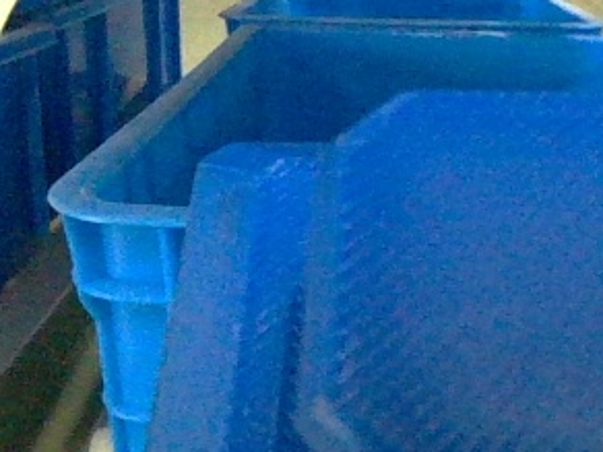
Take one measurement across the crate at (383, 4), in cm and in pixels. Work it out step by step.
Real size ≈ 33.4 cm
Endpoints: (236, 4), (575, 6)
Size in the image = √((575 − 236)² + (6 − 4)²) = 339 px
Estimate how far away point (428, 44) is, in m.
0.654
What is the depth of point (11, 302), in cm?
50.6
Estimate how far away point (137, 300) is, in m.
0.262
